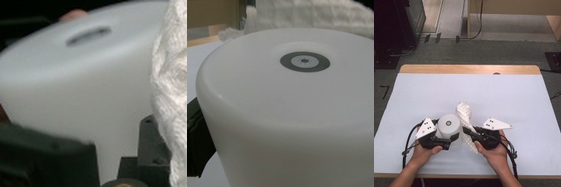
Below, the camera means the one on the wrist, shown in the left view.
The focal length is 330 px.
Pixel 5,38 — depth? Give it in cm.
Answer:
around 20 centimeters
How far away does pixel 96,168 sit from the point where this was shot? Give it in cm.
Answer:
around 12 centimeters
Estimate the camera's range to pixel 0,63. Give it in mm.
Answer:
around 136 millimeters
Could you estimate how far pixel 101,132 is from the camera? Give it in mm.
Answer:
around 122 millimeters
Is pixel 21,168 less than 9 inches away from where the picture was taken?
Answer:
yep
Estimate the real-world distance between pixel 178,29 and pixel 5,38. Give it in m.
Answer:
around 0.14 meters
